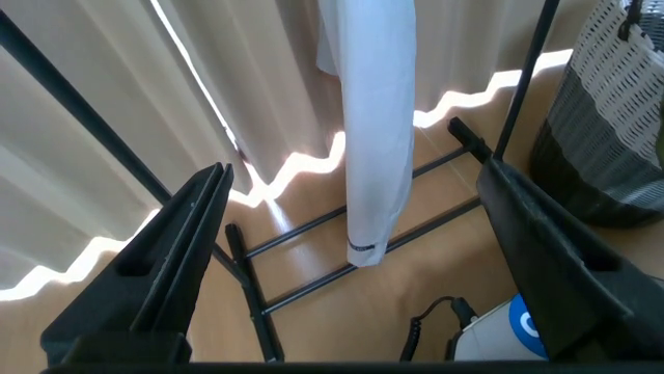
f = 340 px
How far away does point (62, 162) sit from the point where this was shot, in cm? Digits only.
69.7

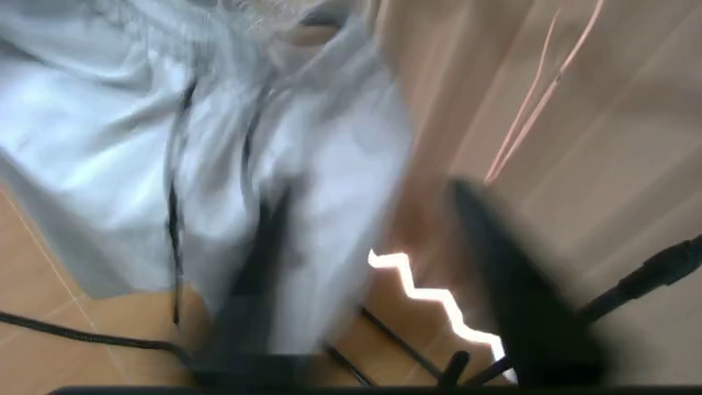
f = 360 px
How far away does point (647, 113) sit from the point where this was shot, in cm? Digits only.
51.2

